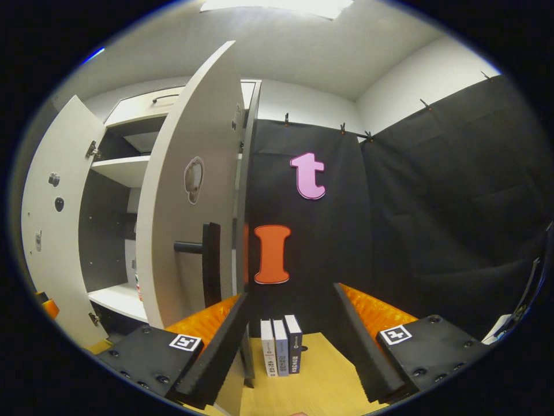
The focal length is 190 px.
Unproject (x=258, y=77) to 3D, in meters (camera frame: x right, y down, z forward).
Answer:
(-0.220, -1.628, 1.528)

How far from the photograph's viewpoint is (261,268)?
0.76 meters

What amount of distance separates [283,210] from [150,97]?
741 millimetres

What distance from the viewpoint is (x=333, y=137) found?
0.96 m

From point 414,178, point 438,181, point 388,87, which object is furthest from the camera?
point 388,87

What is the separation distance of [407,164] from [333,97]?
4.757ft

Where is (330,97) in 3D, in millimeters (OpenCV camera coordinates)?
(566, -1363, 1608)

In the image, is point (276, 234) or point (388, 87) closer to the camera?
point (276, 234)

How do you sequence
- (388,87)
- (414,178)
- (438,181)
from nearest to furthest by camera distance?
(438,181) → (414,178) → (388,87)

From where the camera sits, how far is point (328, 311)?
737mm

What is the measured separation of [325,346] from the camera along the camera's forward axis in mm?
611

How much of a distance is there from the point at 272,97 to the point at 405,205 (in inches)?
61.85

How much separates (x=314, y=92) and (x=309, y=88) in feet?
0.27

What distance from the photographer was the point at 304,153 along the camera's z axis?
2.945ft

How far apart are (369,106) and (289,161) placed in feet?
4.64

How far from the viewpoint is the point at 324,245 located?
80.0 cm

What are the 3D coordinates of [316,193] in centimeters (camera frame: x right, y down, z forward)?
(18.5, -7.6, 84.4)

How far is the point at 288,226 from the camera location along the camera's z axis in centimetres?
80.5

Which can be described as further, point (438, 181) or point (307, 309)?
point (307, 309)

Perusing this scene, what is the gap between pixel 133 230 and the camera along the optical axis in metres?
0.55

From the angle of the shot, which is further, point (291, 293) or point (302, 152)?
point (302, 152)

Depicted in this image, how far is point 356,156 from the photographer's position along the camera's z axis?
0.94 metres

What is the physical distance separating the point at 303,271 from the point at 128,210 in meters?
0.80
